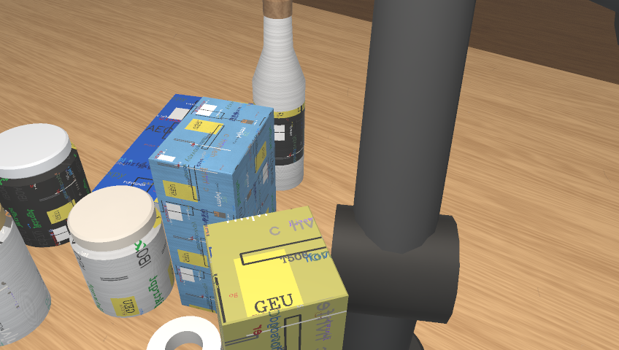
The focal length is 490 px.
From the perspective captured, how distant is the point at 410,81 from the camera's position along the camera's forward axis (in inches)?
10.20

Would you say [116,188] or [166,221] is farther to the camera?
[116,188]

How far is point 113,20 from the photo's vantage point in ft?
3.373

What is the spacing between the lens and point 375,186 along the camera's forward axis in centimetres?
28.7

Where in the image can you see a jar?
[40, 181]

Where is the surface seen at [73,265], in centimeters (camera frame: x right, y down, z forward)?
(-24.7, 9.5, 50.9)

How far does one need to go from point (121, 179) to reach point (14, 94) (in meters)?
0.335

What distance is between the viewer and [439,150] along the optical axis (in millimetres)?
276

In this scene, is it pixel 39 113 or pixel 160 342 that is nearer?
pixel 160 342

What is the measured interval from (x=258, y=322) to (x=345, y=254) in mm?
74

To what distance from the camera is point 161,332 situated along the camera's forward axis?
42.8cm

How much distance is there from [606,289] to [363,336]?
31.3cm

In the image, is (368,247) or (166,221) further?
(166,221)

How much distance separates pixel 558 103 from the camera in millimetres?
797

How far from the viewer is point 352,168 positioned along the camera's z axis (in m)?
0.650

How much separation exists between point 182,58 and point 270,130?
1.765ft

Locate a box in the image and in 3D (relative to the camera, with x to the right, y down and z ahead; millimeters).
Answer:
[212, 184], at (-72, 7, 361)

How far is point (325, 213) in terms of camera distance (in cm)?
58.0

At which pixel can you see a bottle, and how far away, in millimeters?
(282, 92), 524 millimeters

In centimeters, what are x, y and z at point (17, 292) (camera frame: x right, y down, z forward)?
(-24.7, 10.0, 41.2)
